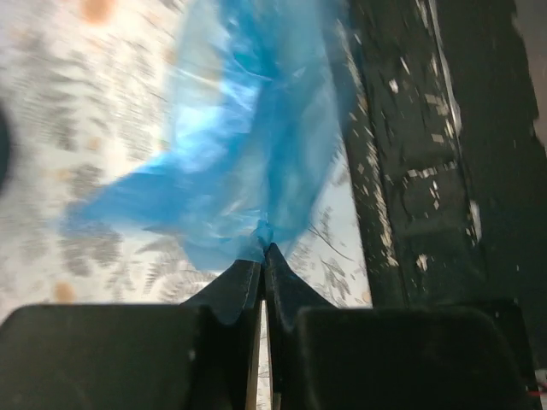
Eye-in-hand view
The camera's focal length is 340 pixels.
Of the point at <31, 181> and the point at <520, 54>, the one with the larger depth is the point at <31, 181>.
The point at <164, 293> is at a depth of 0.352 m.
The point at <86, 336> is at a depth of 0.031 m.
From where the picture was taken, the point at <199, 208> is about 0.330 m away.
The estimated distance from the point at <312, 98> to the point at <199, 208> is 0.148 m.
